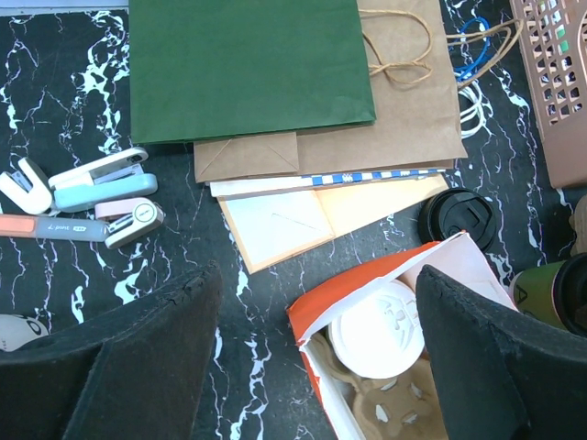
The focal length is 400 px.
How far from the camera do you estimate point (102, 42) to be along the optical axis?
50.0cm

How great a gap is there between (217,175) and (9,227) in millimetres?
227

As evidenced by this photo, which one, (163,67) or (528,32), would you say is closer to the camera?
(163,67)

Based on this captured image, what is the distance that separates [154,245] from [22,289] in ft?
0.474

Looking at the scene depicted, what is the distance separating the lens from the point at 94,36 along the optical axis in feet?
1.642

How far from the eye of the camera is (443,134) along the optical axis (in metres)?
0.440

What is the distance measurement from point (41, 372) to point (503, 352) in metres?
0.079

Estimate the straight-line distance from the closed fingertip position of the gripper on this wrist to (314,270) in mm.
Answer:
322

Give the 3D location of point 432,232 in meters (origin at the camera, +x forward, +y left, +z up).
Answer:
(0.455, -0.164, -0.015)

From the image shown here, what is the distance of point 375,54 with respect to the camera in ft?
1.566

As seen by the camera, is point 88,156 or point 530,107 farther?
point 530,107

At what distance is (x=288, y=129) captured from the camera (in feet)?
1.446

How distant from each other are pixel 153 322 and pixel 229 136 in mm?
367

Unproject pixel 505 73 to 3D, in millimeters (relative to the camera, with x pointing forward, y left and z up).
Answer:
(523, -293, 202)

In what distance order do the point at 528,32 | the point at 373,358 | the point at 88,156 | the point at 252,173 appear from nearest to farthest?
the point at 373,358, the point at 252,173, the point at 88,156, the point at 528,32

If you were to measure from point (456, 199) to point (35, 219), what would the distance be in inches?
18.43

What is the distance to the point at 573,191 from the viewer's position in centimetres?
50.1

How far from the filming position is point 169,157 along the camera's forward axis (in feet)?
1.578

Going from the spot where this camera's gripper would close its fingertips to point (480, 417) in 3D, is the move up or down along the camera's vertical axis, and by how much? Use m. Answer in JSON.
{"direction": "down", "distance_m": 0.026}

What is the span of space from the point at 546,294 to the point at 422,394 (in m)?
0.179

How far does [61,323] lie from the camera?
0.445 metres

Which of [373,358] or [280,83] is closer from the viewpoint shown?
[373,358]

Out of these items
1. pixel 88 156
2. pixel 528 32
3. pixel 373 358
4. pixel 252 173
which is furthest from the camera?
pixel 528 32

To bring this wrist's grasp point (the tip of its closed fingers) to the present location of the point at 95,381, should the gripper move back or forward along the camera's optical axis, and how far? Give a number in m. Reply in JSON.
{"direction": "back", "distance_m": 0.079}

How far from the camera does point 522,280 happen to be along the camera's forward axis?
17.64 inches

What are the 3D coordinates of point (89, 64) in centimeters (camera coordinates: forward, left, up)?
(49.4, 24.4, 18.7)

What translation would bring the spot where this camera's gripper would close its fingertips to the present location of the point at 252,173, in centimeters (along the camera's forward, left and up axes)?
(29.1, 5.3, 7.0)
